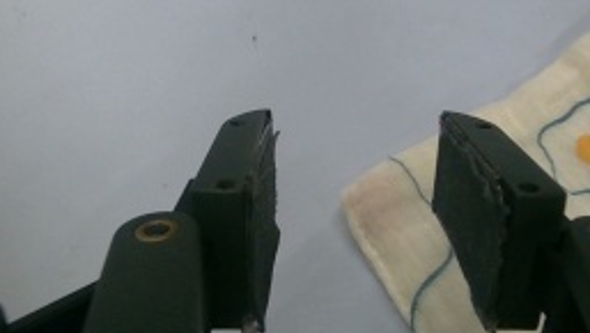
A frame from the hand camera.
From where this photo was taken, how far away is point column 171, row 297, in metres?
Somewhere near 0.063 m.

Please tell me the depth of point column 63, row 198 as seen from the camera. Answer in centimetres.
It's 17.3 cm away.

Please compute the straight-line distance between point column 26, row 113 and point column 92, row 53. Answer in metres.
I get 0.033 m.

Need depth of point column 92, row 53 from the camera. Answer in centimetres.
The depth is 19.2 cm.

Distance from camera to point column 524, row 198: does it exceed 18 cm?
nope

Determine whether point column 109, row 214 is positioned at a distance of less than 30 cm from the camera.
yep

